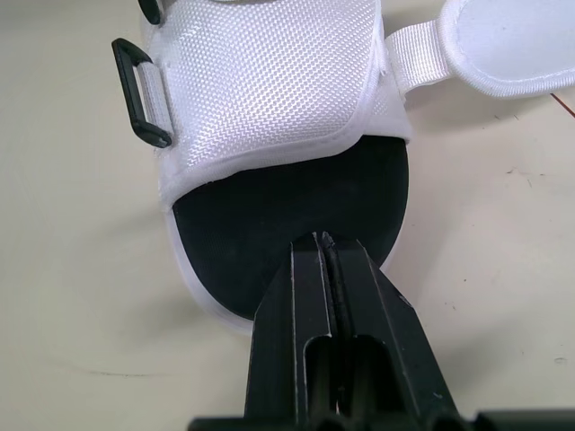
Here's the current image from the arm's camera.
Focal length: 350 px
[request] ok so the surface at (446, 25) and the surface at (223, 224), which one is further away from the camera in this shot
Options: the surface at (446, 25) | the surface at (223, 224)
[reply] the surface at (446, 25)
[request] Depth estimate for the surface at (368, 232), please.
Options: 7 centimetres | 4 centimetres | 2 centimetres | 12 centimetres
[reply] 12 centimetres
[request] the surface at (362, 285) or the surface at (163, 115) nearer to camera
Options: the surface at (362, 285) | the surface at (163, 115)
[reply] the surface at (362, 285)
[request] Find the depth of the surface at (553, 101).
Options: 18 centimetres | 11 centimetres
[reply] 18 centimetres
